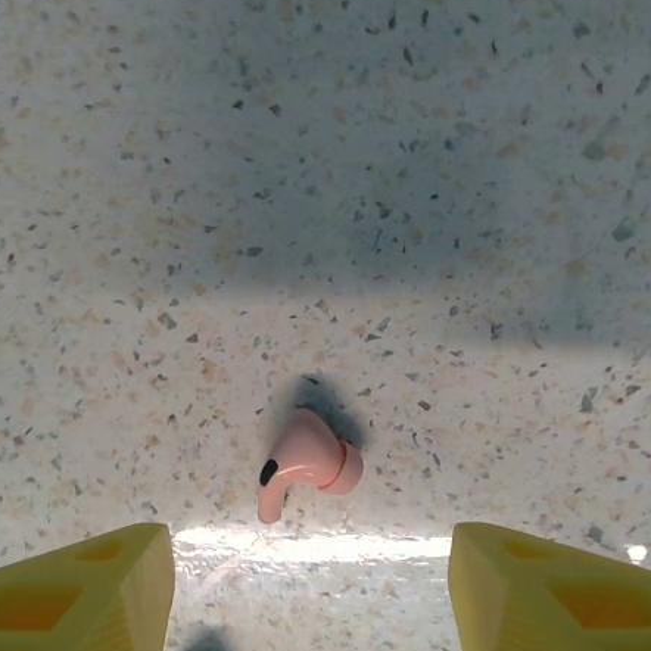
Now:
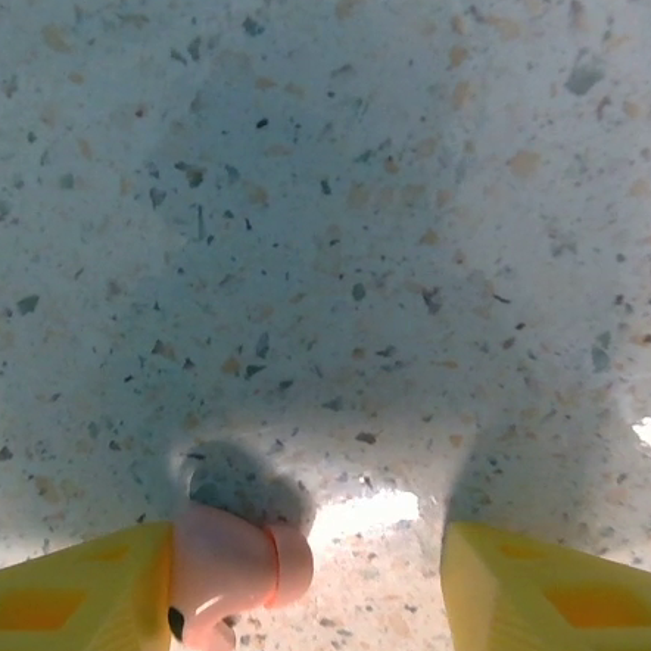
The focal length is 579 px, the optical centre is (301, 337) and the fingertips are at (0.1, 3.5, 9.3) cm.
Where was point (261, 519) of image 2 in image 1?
[338, 436]
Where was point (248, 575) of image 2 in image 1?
[326, 459]
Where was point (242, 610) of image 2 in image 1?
[307, 484]
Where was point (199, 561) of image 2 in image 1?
[296, 442]
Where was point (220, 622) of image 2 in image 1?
[288, 491]
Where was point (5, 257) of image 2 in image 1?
[254, 219]
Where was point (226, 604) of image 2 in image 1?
[303, 473]
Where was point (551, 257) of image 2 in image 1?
[575, 329]
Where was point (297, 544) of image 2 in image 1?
[356, 458]
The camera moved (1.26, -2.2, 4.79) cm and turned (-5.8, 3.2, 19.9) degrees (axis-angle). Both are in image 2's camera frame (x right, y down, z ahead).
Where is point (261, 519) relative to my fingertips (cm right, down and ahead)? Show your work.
Match in image 1: (338, 436)
Lens distortion: small
Corrected for the turn = (338, 436) rotated by (5.8, -3.2, -19.9) degrees = (327, 365)
Parallax in y = 365 − 519 = -154 px
Pixels from centre = 365 − 337 = 28 px
Depth = (focal length × move down − pixels from centre × move ahead) / parallax = (579 × (-2.2) − 28 × 4.79) / (-154) = (-1273.8 − 134.12) / (-154) = -1407.92 / (-154) = 9.1 cm
Right of the camera = (x − centre x) × depth / focal length = (261 − 301) × 9.1 / 579 = -0.6 cm
Down from the camera = (y − centre y) × depth / focal length = (519 − 337) × 9.1 / 579 = 2.9 cm
Offset = (right, down, depth) − fingertips = (-0.6, 2.9, 9.1) − (0.1, 3.5, 9.3) = (-0.7, -0.6, -0.2) cm
Is that point where the fingertips would close? yes
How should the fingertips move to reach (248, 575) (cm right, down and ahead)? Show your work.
Match in image 1: (326, 459)
Lens distortion: small
Corrected for the turn = (326, 459) rotated by (5.8, -3.2, -19.9) degrees = (323, 390)
Parallax in y = 390 − 575 = -185 px
Pixels from centre = 390 − 337 = 53 px
Depth = (focal length × move down − pixels from centre × move ahead) / parallax = (579 × (-2.2) − 53 × 4.79) / (-185) = (-1273.8 − 253.87) / (-185) = -1527.67 / (-185) = 8.3 cm
Right of the camera = (x − centre x) × depth / focal length = (248 − 301) × 8.3 / 579 = -0.8 cm
Down from the camera = (y − centre y) × depth / focal length = (575 − 337) × 8.3 / 579 = 3.4 cm
Offset = (right, down, depth) − fingertips = (-0.8, 3.4, 8.3) − (0.1, 3.5, 9.3) = (-0.9, -0.1, -1.0) cm
Is that point where the fingertips would close? yes
